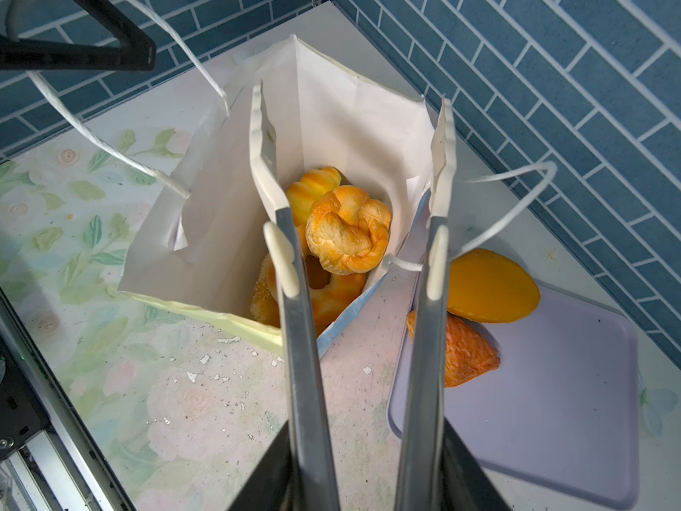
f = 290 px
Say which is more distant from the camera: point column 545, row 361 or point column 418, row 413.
Of point column 545, row 361 and point column 418, row 413, the one with the larger depth is point column 545, row 361.
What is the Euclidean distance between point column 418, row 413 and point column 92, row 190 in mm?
distance from point column 418, row 413 to point column 92, row 190 is roughly 578 mm
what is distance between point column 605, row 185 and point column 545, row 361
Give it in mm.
The distance separating point column 605, row 185 and point column 545, row 361 is roughly 262 mm.
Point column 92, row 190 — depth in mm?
The estimated depth of point column 92, row 190 from the camera is 473 mm.
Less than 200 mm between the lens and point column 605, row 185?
no
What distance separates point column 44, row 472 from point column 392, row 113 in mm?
The 3D distance between point column 44, row 472 and point column 392, row 113 comes to 536 mm.
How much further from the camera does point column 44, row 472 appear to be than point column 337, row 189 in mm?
Point column 44, row 472 is more remote from the camera than point column 337, row 189 by 90 mm.
